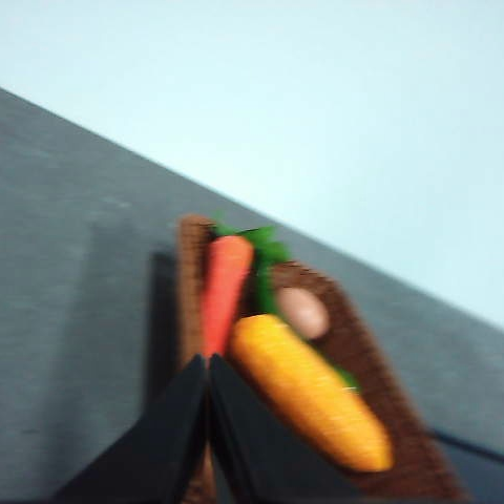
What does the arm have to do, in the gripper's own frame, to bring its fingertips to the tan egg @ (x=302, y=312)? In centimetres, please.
8.9 right, then 14.0 down, then 29.8 forward

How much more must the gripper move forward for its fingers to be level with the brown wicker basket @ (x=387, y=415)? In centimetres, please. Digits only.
19.7

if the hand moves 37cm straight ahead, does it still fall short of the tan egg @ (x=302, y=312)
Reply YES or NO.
NO.

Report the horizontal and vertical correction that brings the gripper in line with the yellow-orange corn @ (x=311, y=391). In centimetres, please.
7.2 right, then 13.7 down

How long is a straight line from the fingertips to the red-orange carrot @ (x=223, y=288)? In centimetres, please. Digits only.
26.7

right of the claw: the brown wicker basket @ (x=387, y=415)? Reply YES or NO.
YES.

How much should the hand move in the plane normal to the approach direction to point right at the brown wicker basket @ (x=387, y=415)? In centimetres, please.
13.8 right, then 17.5 down

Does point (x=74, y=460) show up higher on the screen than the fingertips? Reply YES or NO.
NO.

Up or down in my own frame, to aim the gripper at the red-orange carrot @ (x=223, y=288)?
down

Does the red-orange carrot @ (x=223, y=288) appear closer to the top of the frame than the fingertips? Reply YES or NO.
YES.

